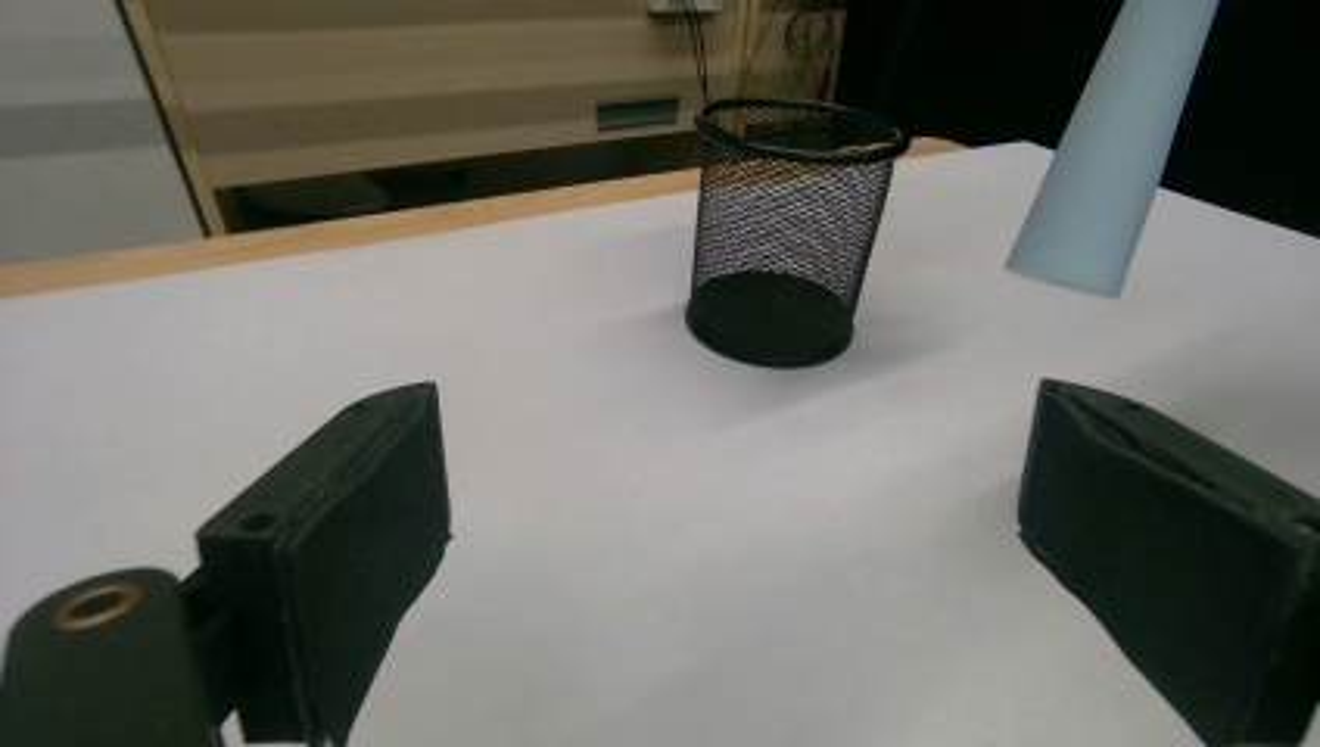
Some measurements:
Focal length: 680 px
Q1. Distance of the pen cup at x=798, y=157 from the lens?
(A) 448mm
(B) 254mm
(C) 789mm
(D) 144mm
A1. B

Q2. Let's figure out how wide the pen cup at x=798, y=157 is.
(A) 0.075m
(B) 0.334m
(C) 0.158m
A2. A

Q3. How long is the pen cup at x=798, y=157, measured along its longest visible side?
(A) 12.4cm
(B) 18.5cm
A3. A

